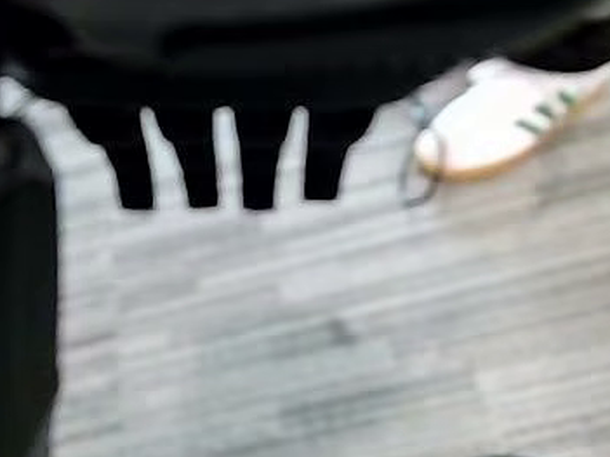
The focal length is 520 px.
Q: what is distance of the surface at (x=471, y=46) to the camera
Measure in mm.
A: Roughly 63 mm from the viewpoint.
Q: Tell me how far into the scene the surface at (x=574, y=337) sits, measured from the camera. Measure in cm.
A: It's about 54.0 cm away.
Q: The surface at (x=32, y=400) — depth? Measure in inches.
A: Its depth is about 3.3 in.
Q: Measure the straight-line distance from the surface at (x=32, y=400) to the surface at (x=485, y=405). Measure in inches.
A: approx 20.1 in
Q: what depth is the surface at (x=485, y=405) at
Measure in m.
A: I'd say 0.525 m.
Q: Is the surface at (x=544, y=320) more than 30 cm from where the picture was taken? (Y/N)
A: Y.
